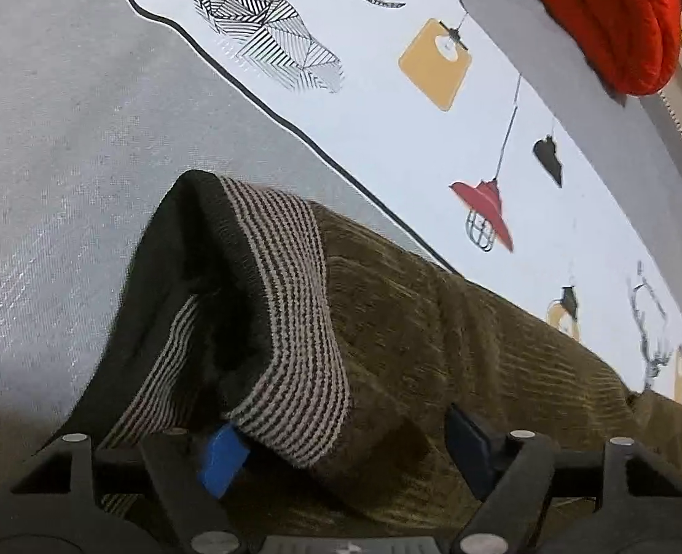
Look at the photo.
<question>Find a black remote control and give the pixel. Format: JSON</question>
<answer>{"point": null}</answer>
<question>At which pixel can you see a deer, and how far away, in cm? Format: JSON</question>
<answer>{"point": [274, 18], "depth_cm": 28.6}</answer>
